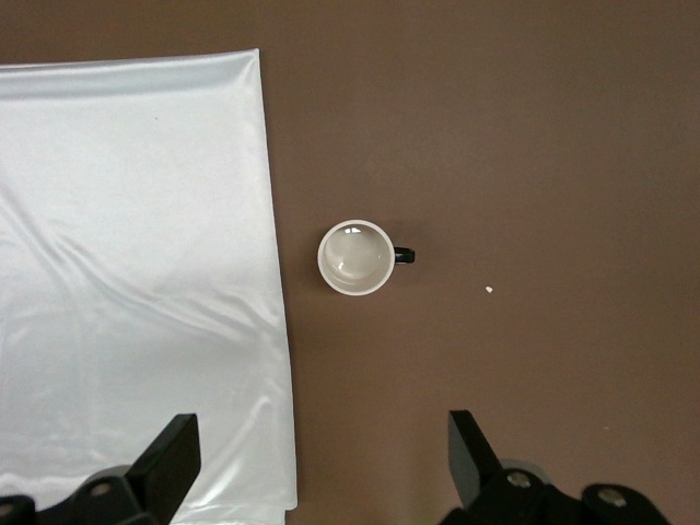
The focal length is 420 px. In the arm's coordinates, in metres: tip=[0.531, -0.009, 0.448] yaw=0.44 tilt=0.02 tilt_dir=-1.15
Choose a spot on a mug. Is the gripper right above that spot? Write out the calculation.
Mug: at (358, 256)
Where the gripper would land: (342, 265)
Error right in the image ≈ 0.023 m
Error up in the image ≈ 0.012 m
Image right, in the arm's axes = (cos(yaw), sin(yaw)) = (cos(0.44), sin(0.44)) = (0.905, 0.426)
Image up, in the arm's axes = (-sin(yaw), cos(yaw)) = (-0.426, 0.905)
Move = error right × image right + error up × image up = 0.023 × (0.905, 0.426) + 0.012 × (-0.426, 0.905) = (0.016, 0.021) m
New position = tip + move = (0.531, -0.009) + (0.016, 0.021) = (0.547, 0.012) m
Length of the move = √(0.016² + 0.021²) = 0.026 m
Lined up (within 0.02 m)? 0.026 ≥ 0.02, so no
